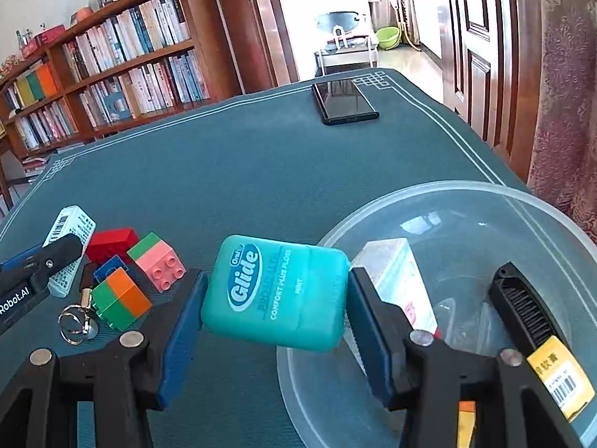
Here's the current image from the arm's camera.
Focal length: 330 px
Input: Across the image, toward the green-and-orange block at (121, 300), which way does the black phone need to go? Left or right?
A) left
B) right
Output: A
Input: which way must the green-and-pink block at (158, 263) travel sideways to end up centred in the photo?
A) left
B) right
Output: B
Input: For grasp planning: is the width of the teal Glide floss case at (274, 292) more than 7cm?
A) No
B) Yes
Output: A
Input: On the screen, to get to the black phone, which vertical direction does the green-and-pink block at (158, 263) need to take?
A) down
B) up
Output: B
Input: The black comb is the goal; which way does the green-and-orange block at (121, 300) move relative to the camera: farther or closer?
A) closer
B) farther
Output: A
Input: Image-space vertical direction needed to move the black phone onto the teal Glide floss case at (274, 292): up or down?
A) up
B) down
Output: B
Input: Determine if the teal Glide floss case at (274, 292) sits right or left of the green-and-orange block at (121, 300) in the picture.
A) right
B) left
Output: A
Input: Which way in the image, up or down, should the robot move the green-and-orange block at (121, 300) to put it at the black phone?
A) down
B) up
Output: B
